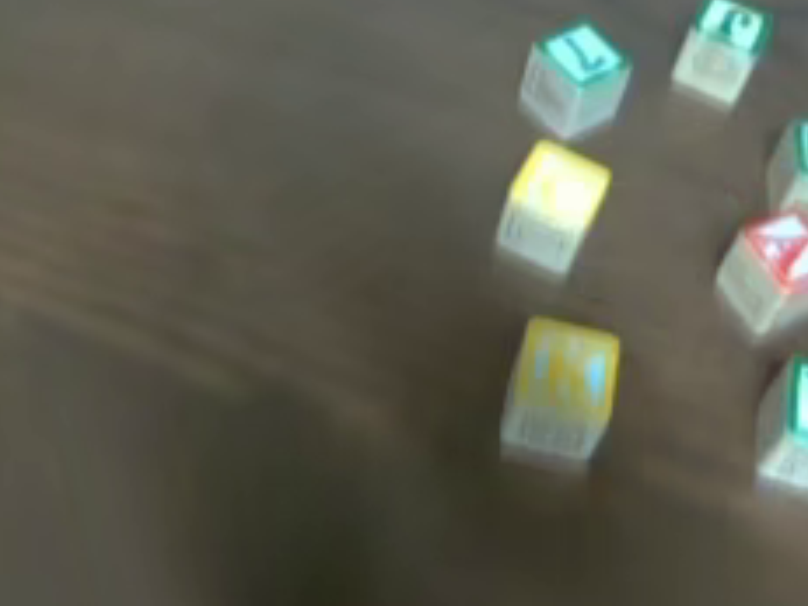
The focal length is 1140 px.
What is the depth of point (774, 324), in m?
0.408
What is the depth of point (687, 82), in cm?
48.9
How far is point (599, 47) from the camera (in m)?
0.452
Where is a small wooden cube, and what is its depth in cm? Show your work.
Location: (582, 68)
Endpoints: (535, 119), (611, 42)
Span in pixels = √((611 - 535)² + (119 - 42)²) = 108 px
Actual span ≈ 4.3 cm
Distance from the camera = focal length · actual span / span in pixels = 1140 · 4.3 / 108 = 45.4 cm
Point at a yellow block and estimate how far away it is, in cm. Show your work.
Location: (557, 190)
Endpoints: (522, 167), (600, 206)
Span in pixels = √((600 - 522)² + (206 - 167)²) = 87 px
Actual span ≈ 3.1 cm
Distance from the camera = focal length · actual span / span in pixels = 1140 · 3.1 / 87 = 40.6 cm
